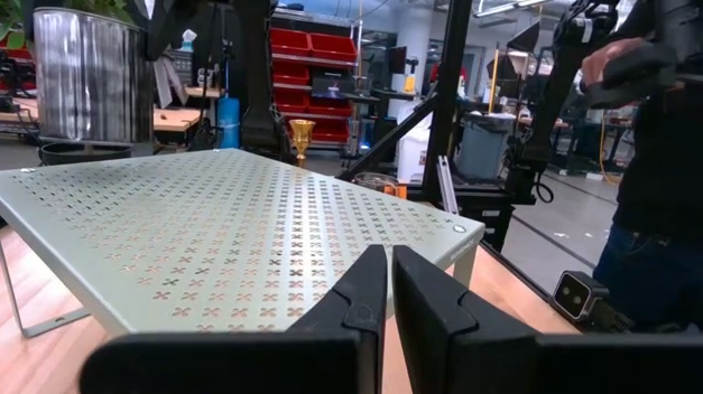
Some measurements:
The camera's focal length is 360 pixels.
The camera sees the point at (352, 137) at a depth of 457.9 cm.
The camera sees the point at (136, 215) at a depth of 23.1 cm.
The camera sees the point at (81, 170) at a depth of 30.1 cm.
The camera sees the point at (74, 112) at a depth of 25.3 cm.
